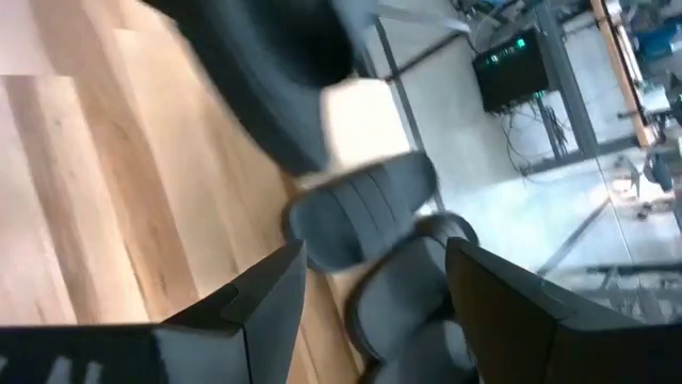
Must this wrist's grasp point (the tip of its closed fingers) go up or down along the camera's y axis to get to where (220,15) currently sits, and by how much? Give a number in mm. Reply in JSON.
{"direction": "up", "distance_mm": 76}

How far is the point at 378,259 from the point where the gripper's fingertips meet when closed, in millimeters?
279

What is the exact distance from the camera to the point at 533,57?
2476 mm

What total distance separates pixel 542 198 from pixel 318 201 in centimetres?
327.7

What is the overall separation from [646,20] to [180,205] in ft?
11.541

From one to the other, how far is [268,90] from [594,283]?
3862 millimetres

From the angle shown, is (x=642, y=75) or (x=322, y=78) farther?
(x=642, y=75)

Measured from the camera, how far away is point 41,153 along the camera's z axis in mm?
268

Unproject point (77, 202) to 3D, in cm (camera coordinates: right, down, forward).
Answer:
(-21.8, 0.8, 27.6)

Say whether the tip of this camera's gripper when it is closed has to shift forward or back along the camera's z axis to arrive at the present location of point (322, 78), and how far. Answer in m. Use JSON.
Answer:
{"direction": "forward", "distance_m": 0.035}

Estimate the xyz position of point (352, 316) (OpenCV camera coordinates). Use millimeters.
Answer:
(4, 120, 336)

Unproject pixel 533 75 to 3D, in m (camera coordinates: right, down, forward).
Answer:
(1.347, -0.851, 2.492)

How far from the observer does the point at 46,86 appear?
280 mm

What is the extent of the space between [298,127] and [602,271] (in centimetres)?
392.8

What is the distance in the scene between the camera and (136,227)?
0.298 m

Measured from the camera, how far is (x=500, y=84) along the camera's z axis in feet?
8.707

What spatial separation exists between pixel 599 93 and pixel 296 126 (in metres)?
3.192

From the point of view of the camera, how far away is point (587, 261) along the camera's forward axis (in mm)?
3334

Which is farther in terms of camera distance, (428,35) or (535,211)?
(535,211)

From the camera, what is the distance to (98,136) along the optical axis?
0.296 meters

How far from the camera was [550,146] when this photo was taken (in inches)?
121.70

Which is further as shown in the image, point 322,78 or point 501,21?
point 501,21

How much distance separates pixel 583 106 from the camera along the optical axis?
2.542 m

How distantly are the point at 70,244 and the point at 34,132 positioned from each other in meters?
0.093

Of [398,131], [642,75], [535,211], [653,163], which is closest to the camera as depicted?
[398,131]

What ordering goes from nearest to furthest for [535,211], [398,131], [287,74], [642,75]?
1. [287,74]
2. [398,131]
3. [642,75]
4. [535,211]

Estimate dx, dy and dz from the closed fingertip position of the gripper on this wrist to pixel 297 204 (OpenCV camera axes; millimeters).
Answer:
(-58, -7, 217)
